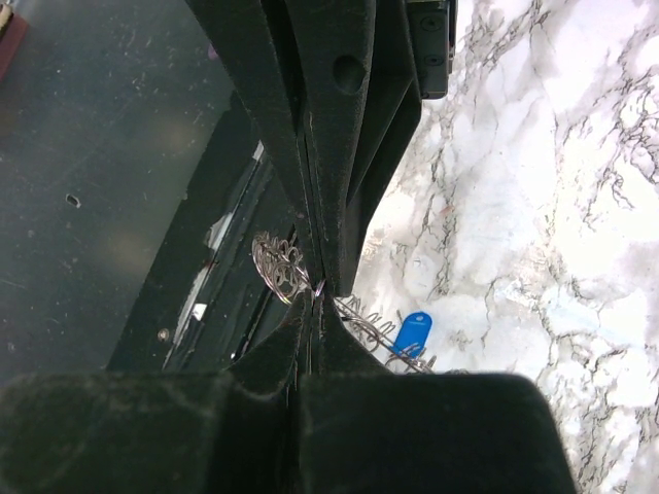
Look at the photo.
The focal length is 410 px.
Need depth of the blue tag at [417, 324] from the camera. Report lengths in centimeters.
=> Roughly 32.9 centimeters from the viewpoint.
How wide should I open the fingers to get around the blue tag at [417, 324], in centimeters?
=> That'd be about 2.2 centimeters.
